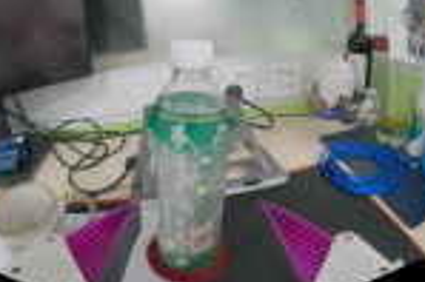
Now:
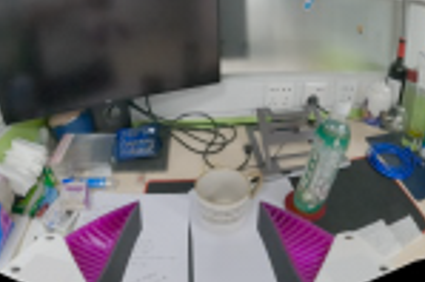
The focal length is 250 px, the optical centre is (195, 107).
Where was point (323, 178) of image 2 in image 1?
[182, 212]
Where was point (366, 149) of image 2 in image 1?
[319, 154]
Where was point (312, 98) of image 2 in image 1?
[232, 88]
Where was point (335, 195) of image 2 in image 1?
[250, 234]
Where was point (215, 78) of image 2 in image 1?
[86, 70]
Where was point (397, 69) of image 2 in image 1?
[359, 40]
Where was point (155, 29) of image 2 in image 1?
[10, 14]
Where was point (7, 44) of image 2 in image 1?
out of view
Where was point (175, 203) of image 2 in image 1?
hidden
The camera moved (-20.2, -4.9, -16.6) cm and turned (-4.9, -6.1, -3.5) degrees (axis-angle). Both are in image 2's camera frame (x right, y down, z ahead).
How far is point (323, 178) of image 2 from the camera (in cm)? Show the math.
In image 1: (182, 212)
Lens distortion: too large to triangulate
Estimated depth ≈ 35.2 cm
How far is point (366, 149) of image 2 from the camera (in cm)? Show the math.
In image 1: (319, 154)
Lens distortion: too large to triangulate
Estimated depth ≈ 54.9 cm
